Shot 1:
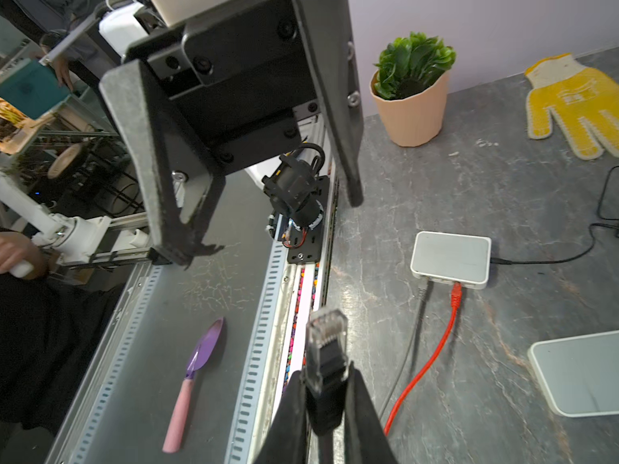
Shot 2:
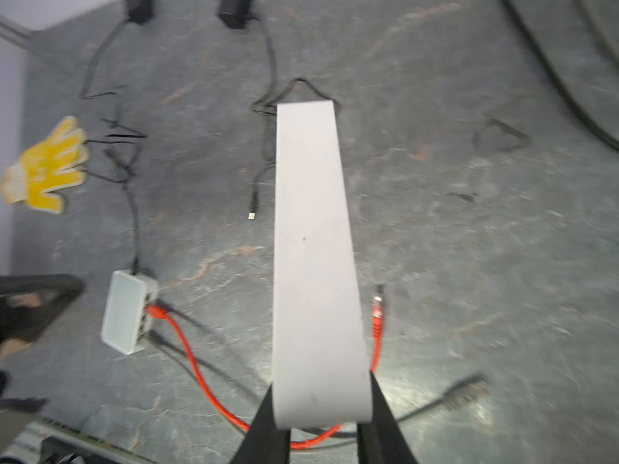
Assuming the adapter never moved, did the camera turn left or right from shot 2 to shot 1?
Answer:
left
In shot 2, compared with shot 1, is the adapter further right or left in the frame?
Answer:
left
